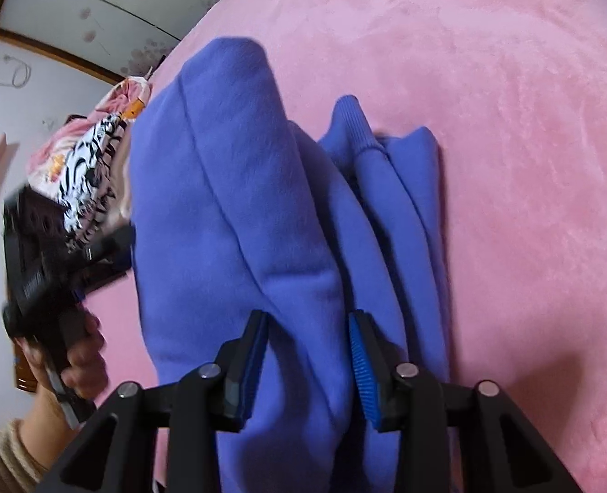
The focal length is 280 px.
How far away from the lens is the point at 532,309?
0.116 meters

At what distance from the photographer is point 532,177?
4.91 inches

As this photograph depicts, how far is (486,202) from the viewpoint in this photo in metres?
0.144

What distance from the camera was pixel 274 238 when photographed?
0.121m

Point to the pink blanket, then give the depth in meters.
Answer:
(534,157), 0.124 meters

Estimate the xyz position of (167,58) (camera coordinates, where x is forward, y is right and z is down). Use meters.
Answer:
(1.004, -0.653, -0.897)

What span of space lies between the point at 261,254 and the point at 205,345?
0.065m

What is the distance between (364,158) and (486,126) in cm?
9.1

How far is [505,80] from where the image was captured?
5.40 inches

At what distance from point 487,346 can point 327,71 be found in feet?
0.949

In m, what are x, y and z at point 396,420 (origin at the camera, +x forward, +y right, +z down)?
(0.065, 0.026, 0.049)

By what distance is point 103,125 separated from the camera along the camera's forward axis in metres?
0.450

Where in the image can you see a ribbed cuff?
(351, 125)

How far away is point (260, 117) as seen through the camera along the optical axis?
0.381ft

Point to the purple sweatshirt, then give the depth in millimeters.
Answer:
(232,213), 124 millimeters

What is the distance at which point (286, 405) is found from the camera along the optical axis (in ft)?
0.376

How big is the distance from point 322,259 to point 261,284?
30 millimetres

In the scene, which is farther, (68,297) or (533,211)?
(68,297)

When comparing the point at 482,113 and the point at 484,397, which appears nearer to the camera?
the point at 484,397

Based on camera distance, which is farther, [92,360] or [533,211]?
[92,360]
